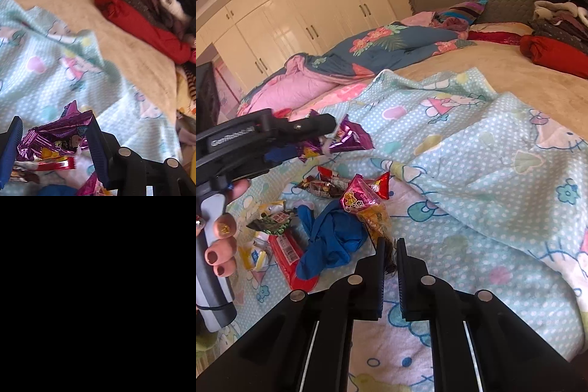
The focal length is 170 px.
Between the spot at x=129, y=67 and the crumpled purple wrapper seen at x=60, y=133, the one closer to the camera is the crumpled purple wrapper seen at x=60, y=133.
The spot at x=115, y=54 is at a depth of 0.446 m.
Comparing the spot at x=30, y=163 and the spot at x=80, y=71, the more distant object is the spot at x=80, y=71.
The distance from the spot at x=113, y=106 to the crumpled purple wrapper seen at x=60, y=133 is 0.150 m.
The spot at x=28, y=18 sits 0.266 m from the camera.
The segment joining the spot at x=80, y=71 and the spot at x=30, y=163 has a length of 0.181 m.
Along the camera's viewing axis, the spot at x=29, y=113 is 0.186 m out.
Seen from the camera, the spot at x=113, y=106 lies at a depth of 0.259 m.
